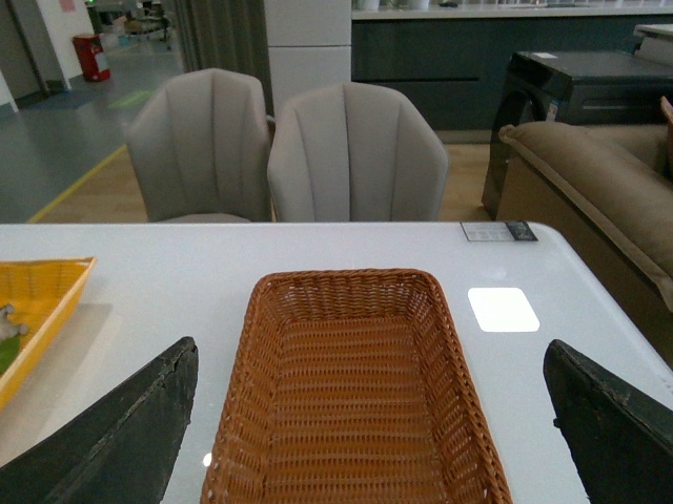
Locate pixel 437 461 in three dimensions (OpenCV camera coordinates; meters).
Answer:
(0.099, 0.201, 0.408)

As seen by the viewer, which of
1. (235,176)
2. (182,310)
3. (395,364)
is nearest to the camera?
(395,364)

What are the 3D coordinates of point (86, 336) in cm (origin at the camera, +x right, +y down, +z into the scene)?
(-34.5, 11.1, 57.4)

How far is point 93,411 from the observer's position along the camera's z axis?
7.3 centimetres

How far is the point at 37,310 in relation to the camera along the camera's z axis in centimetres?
60.7

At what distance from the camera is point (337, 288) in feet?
1.869

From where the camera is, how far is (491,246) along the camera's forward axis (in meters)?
0.775

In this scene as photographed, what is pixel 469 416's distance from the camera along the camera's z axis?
38.5 centimetres

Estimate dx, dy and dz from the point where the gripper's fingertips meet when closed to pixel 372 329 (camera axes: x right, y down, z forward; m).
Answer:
(0.041, 0.075, 0.463)

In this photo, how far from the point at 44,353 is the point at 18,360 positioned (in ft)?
0.249

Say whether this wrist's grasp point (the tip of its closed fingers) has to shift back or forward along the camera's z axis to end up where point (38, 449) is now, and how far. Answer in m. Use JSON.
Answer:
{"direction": "back", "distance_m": 0.036}

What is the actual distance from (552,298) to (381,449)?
1.308ft

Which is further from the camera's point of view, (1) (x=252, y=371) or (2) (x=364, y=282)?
(2) (x=364, y=282)

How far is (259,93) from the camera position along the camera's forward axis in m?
1.277

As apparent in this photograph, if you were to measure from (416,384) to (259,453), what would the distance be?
0.630 ft

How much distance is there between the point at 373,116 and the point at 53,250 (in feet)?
2.489

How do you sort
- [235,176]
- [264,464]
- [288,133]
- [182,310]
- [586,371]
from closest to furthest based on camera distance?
[586,371], [264,464], [182,310], [288,133], [235,176]

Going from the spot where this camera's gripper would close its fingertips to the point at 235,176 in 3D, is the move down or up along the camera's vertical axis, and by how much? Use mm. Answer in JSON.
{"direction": "up", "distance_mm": 289}

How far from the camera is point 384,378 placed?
495mm

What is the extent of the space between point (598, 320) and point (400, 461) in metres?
0.400

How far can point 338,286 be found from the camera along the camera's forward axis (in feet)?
1.867

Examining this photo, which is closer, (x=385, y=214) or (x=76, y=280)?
(x=76, y=280)

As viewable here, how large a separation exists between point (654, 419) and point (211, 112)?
1444 mm

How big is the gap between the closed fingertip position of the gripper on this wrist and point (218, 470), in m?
0.310

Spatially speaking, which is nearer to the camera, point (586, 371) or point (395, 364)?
point (586, 371)

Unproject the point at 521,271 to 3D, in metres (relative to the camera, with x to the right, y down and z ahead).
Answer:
(0.315, 0.025, 0.711)

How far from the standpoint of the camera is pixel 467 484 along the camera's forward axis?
36.5 cm
